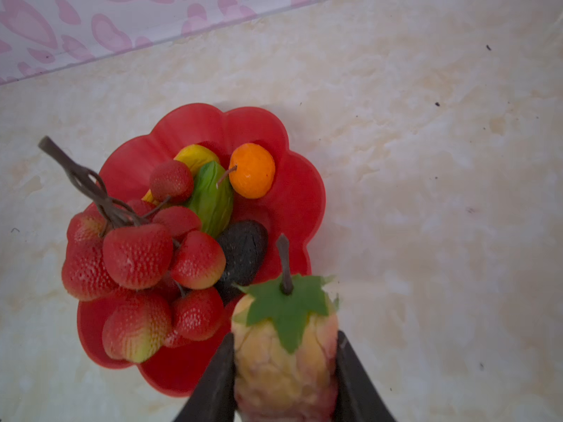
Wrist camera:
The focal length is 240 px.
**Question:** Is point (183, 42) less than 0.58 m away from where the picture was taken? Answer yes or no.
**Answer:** Yes.

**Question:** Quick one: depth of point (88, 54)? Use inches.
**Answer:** 17.3

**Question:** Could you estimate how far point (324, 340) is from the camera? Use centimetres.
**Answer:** 7.6

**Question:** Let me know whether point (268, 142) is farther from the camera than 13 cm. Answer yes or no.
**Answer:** Yes.

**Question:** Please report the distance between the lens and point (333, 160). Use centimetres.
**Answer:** 26.7

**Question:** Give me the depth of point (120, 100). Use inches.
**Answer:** 14.5

